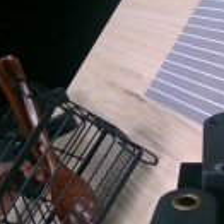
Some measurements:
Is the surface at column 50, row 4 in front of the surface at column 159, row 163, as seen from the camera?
no

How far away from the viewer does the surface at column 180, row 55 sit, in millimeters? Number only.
438

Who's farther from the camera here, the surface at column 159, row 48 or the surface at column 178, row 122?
surface at column 159, row 48

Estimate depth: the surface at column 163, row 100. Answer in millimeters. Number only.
426

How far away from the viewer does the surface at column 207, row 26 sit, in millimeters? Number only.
420

